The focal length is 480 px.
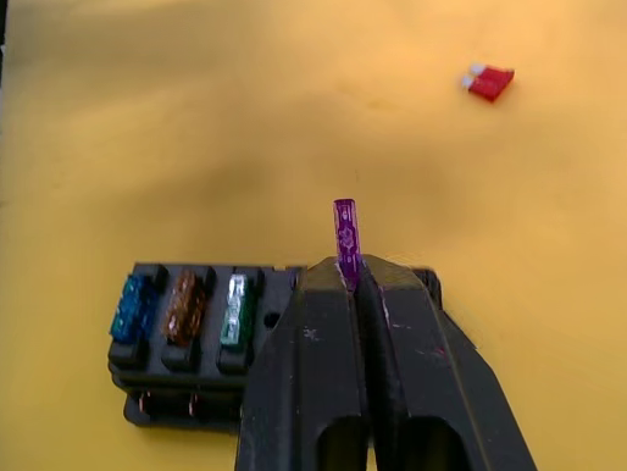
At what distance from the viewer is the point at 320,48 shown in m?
0.221

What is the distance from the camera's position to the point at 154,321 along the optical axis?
0.133m

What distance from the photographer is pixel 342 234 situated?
0.108 meters

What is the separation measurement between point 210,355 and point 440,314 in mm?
73

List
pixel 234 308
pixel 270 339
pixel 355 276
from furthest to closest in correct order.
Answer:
pixel 234 308, pixel 355 276, pixel 270 339

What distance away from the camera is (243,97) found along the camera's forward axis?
20.9 cm

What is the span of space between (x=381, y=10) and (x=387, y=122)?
0.246 ft

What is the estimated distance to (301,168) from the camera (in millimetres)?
185

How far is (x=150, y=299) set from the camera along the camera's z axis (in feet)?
0.439

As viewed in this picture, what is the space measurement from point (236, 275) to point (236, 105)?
0.101 m

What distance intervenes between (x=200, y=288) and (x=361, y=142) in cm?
9.1

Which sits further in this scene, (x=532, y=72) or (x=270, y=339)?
(x=532, y=72)

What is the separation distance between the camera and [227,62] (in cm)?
22.2

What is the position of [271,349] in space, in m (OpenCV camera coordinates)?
(-0.006, 0.016, 0.068)

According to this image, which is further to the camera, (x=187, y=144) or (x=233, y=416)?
(x=187, y=144)

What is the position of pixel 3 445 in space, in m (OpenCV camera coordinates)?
(-0.093, 0.063, 0.142)

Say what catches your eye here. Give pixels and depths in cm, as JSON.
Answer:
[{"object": "thin purple fuse", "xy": [344, 239], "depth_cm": 10.6}]

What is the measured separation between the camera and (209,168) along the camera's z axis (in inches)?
7.47
